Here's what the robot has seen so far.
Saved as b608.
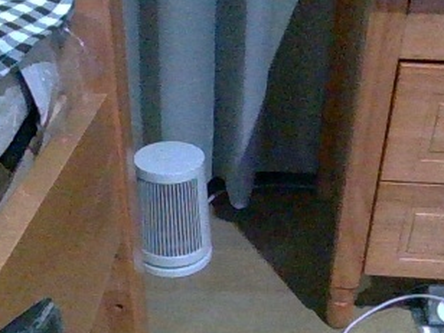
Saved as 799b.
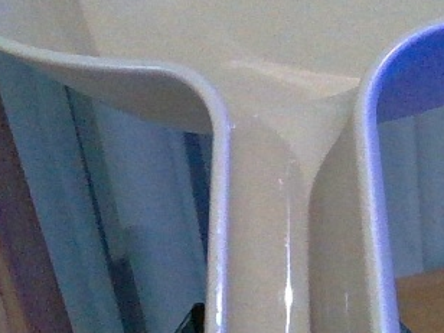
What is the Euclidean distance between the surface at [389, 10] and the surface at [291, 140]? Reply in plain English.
Straight-line distance, the surface at [389, 10] to the surface at [291, 140]: 9.1 cm.

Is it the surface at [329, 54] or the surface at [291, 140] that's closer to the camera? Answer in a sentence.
From the camera's viewpoint, the closer of the surface at [329, 54] and the surface at [291, 140] is the surface at [291, 140].

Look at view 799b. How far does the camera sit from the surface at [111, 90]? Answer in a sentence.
The camera sees the surface at [111, 90] at a depth of 12.2 cm.

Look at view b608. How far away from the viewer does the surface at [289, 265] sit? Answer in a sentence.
The z-distance from the camera to the surface at [289, 265] is 98.7 cm.

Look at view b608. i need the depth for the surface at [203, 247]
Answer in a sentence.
Seen from the camera, the surface at [203, 247] lies at a depth of 96.8 cm.

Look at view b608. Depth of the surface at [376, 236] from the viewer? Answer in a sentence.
By my estimate, the surface at [376, 236] is 72.9 cm from the camera.

